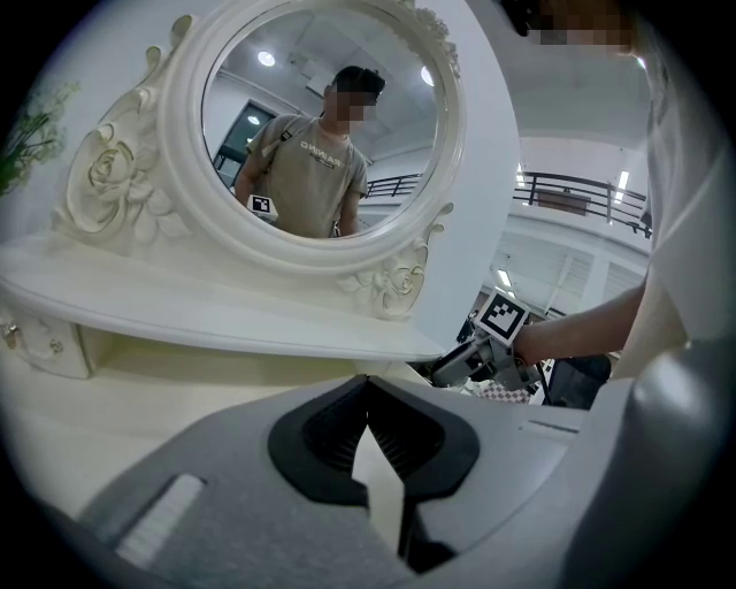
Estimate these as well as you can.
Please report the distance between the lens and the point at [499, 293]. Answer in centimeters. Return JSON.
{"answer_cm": 23.1}
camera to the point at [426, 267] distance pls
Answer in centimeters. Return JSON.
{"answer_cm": 43.1}
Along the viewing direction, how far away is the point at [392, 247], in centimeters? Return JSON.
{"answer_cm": 32.2}
